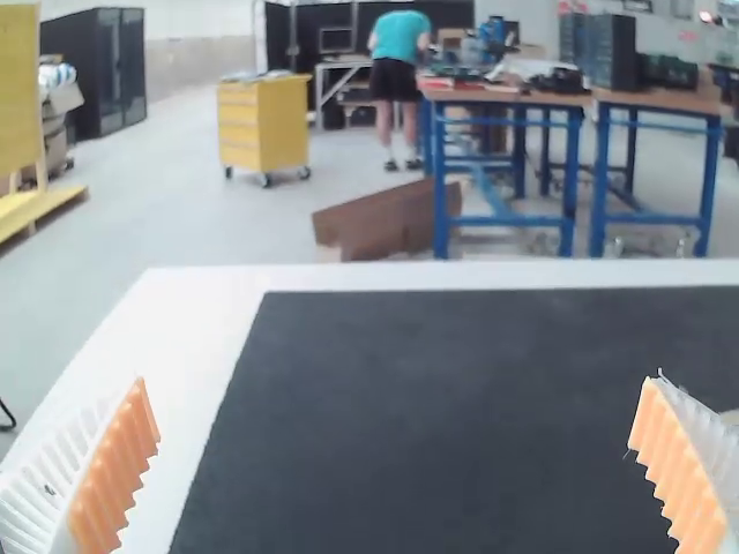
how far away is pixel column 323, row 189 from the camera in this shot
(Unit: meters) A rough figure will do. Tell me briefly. The camera sees pixel column 323, row 189 at a depth of 5.2 meters.
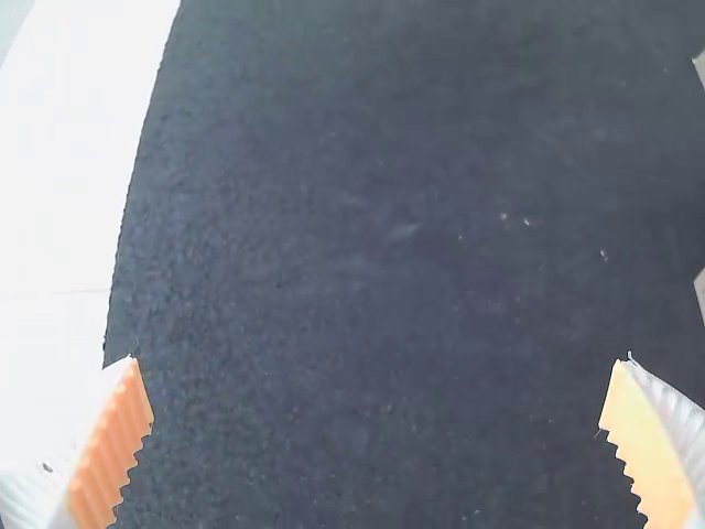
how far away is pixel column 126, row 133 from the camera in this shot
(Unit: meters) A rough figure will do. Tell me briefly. The camera sees pixel column 126, row 133 at a depth of 0.5 meters.
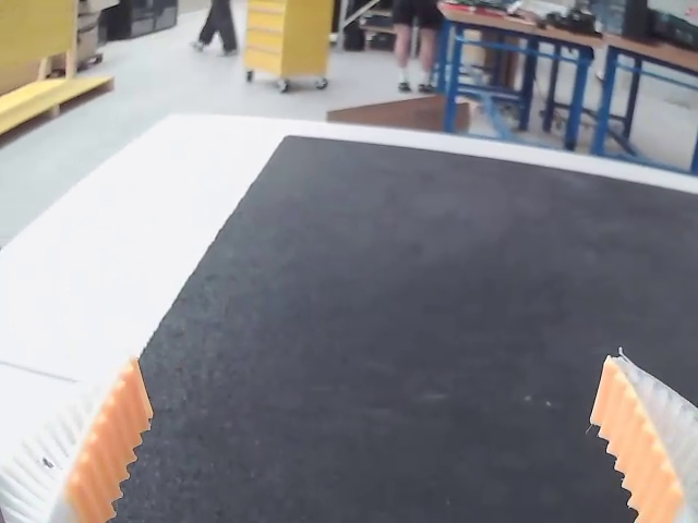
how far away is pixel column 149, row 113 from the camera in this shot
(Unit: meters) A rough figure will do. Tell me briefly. The camera sees pixel column 149, row 113 at a depth of 4.2 meters.
